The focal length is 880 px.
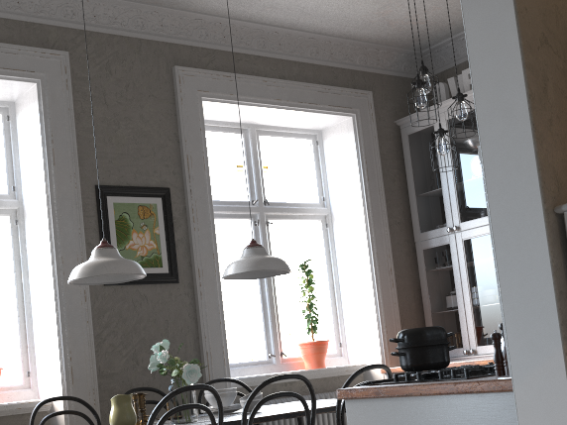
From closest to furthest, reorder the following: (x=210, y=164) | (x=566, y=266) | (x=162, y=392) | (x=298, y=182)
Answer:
(x=566, y=266)
(x=162, y=392)
(x=210, y=164)
(x=298, y=182)

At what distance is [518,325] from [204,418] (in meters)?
2.41

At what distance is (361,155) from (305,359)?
159 cm

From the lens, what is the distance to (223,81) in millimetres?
6039

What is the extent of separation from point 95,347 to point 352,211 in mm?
2447

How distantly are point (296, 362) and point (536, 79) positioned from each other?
4.33 meters

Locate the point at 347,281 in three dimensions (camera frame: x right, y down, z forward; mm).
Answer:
(489, 535, 6754)

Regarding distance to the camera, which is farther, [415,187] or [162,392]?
[415,187]

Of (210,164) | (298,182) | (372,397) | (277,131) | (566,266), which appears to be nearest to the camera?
(566,266)

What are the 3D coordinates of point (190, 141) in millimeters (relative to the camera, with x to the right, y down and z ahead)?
(-608, -464, 5773)

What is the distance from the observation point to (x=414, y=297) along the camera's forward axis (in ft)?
22.2

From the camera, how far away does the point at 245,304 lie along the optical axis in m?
10.6

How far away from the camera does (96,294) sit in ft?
16.9

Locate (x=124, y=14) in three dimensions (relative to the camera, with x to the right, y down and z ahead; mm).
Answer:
(-1011, -1252, 5634)

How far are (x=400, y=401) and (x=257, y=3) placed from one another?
367 centimetres

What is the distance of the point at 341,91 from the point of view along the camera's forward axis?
6699 millimetres

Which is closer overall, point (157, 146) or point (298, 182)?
point (157, 146)

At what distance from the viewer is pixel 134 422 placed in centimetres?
417

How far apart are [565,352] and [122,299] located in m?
3.46

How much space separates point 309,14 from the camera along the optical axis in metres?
6.11

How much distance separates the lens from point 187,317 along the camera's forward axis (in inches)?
217

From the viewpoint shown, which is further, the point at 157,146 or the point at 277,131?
the point at 277,131

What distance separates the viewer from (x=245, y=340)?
1053cm
